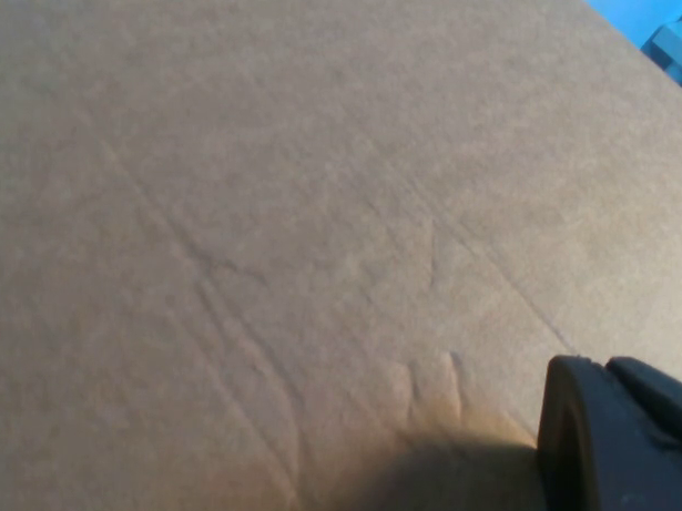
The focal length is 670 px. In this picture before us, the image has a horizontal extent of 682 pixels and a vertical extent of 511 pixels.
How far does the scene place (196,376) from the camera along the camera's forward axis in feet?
0.34

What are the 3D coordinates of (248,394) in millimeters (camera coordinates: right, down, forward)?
(-15, 22, 106)

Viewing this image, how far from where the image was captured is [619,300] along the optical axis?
0.467 ft

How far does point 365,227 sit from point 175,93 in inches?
1.88

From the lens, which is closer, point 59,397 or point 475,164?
point 59,397

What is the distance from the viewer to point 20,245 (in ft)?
0.35

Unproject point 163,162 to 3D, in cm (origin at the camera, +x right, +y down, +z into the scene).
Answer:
(-3.4, -1.8, 12.8)

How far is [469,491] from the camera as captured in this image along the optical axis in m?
0.11

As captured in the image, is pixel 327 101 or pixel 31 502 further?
pixel 327 101

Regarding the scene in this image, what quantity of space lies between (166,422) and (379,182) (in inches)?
2.70

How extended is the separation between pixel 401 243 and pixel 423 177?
0.02 meters

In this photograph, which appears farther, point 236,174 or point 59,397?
point 236,174

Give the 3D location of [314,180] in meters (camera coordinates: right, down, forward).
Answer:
(-0.005, -0.015, 0.137)

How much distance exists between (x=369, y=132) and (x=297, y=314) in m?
0.05

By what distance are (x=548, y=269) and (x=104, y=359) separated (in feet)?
0.29

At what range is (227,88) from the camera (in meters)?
0.14

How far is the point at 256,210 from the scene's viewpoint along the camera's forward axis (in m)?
0.13

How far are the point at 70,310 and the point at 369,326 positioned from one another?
5.0cm

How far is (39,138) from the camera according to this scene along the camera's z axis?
4.76 inches

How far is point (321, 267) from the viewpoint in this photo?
12.5 centimetres

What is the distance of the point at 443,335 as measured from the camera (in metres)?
0.12
